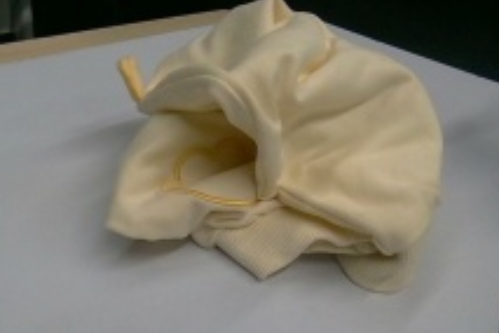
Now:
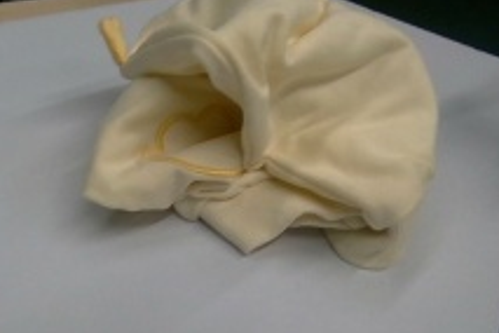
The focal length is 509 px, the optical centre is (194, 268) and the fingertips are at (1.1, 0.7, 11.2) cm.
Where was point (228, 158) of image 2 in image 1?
[243, 188]
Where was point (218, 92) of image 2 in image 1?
[233, 126]
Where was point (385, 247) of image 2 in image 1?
[395, 271]
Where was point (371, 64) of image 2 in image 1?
[377, 97]
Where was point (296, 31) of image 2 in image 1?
[305, 69]
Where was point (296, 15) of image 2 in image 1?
[305, 55]
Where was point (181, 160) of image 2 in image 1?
[198, 191]
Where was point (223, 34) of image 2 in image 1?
[237, 74]
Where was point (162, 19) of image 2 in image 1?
[177, 58]
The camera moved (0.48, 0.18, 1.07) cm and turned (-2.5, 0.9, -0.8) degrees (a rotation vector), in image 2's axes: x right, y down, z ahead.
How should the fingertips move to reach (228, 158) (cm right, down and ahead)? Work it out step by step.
In image 1: (243, 188)
Lens distortion: small
Without the rotation = (243, 188) rotated by (2.5, -0.9, 0.8) degrees = (237, 166)
Parallax in x = 237 - 228 = 9 px, too small to triangulate
Depth ~ 23.8 cm
Right of the camera = (x - centre x) * depth / focal length = (228 - 194) * 23.8 / 509 = 1.6 cm
Down from the camera = (y - centre y) * depth / focal length = (158 - 268) * 23.8 / 509 = -5.1 cm
Offset = (right, down, depth) - fingertips = (1.6, -5.1, 23.8) - (1.1, 0.7, 11.2) = (0.5, -5.8, 12.6) cm
Between the fingers? no
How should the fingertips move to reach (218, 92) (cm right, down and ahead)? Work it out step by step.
In image 1: (233, 126)
Lens distortion: small, but the shift is too small to rely on once the turn is undone
Depth ~ 23.9 cm
Right of the camera = (x - centre x) * depth / focal length = (218 - 194) * 23.9 / 509 = 1.1 cm
Down from the camera = (y - centre y) * depth / focal length = (92 - 268) * 23.9 / 509 = -8.3 cm
Offset = (right, down, depth) - fingertips = (1.1, -8.3, 23.9) - (1.1, 0.7, 11.2) = (0.0, -9.0, 12.7) cm
Between the fingers? no
